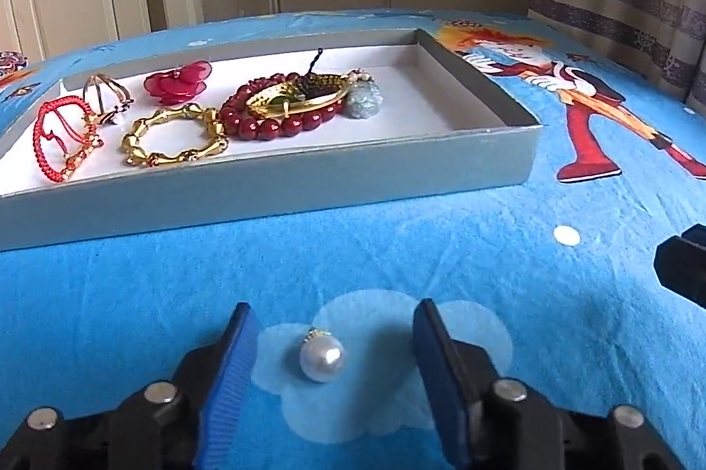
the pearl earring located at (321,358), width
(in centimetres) 1.3
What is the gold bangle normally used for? Wearing on the wrist
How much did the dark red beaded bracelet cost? The photo can't tell us what the bracelet cost.
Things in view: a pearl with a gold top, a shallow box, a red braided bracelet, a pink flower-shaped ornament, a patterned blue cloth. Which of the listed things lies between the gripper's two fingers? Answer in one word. Pearl
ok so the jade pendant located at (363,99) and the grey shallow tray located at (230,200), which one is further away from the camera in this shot jade pendant
